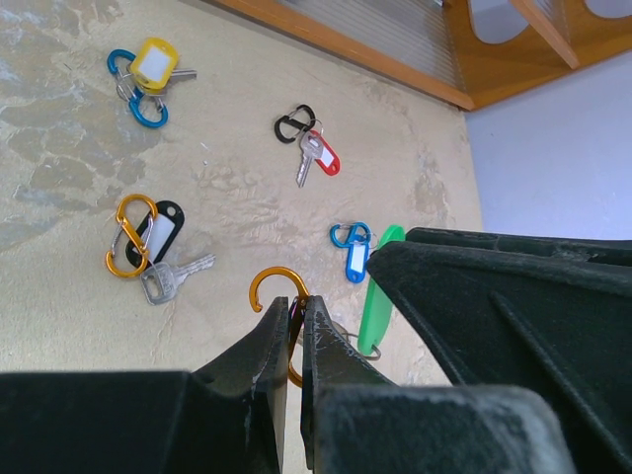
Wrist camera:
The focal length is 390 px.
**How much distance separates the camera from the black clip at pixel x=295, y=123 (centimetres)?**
About 33.6 centimeters.

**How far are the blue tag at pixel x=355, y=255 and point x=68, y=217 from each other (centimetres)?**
23.3 centimeters

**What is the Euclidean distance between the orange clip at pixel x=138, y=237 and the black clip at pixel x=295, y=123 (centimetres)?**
About 17.1 centimeters apart.

